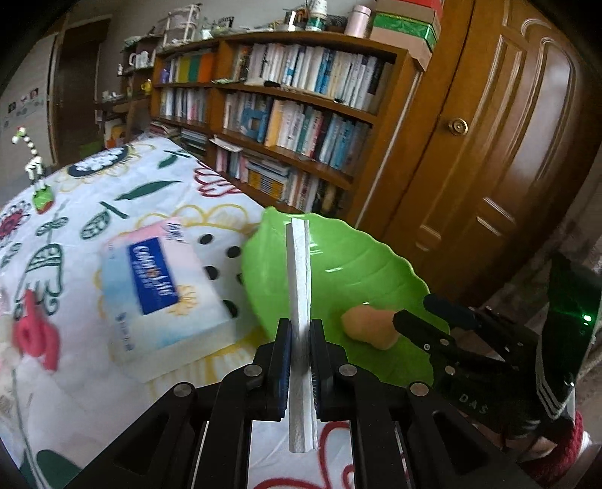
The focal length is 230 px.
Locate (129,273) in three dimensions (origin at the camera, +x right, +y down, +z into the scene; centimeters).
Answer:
(-13.0, 0.6, 13.9)

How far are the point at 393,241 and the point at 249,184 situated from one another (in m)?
0.754

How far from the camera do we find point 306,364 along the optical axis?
111mm

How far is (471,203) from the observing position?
0.707m

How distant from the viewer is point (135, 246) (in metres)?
0.156

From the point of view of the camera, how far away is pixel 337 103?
24.45 inches

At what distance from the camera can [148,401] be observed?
0.411 feet

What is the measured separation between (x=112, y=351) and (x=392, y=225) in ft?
3.359

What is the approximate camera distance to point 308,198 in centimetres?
96.7

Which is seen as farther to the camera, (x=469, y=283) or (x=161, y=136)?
(x=161, y=136)

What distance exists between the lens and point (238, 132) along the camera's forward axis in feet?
3.143

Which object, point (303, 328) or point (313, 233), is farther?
point (313, 233)

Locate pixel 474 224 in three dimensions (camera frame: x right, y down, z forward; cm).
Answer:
(69.2, -16.5, 73.9)

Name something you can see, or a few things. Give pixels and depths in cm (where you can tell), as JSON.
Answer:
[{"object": "bookshelf", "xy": [301, 124], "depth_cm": 79.3}, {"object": "zebra toy", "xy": [36, 176]}, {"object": "green leaf-shaped dish", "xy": [338, 263], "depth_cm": 26.3}, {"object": "tissue pack", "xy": [158, 285], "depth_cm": 14.1}, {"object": "flowered bedspread", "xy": [150, 196], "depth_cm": 27.9}, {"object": "flat white foam strip", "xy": [298, 285], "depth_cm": 12.6}]

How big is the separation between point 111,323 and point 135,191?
0.259 metres

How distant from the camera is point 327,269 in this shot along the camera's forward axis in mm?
260

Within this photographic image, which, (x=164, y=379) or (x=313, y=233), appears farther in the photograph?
(x=313, y=233)

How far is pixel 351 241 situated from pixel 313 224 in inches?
1.93
